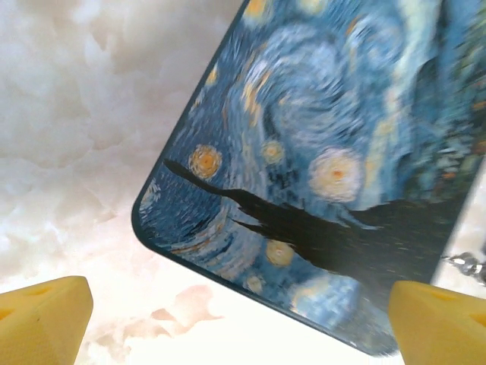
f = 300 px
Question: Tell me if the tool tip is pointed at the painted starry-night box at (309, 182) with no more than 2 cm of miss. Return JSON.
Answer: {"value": false}

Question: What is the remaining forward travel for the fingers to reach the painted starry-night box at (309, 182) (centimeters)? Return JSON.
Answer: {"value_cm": 4.2}

